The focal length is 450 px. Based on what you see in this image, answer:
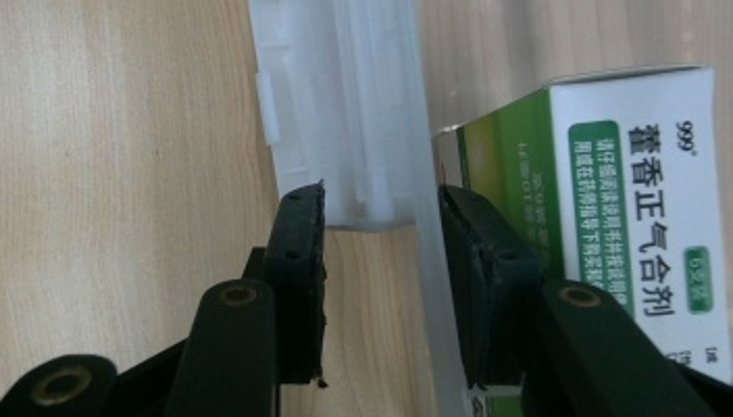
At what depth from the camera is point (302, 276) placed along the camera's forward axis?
7.5 centimetres

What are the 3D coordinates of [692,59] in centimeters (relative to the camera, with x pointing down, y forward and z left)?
(-5.7, 17.7, -12.4)

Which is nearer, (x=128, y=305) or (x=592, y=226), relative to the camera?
(x=592, y=226)

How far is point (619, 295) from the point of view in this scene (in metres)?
0.086

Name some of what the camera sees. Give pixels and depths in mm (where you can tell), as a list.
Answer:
- wall [425, 257]
- green-and-white medicine carton [627, 215]: 83 mm

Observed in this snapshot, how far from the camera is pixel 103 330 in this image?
17.1 centimetres

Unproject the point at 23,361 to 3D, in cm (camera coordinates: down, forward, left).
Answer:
(6.0, 17.0, 13.4)

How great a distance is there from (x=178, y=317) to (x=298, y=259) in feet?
0.394

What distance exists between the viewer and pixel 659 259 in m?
0.084

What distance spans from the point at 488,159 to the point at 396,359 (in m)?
0.108

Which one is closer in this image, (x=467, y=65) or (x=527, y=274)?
(x=527, y=274)

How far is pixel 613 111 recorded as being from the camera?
3.15 inches

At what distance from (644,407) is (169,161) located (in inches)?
6.44

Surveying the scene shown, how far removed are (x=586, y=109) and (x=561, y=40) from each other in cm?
11.2

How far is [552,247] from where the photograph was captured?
0.243ft

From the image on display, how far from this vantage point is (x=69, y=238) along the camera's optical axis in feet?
0.553

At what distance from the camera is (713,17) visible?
0.177 m
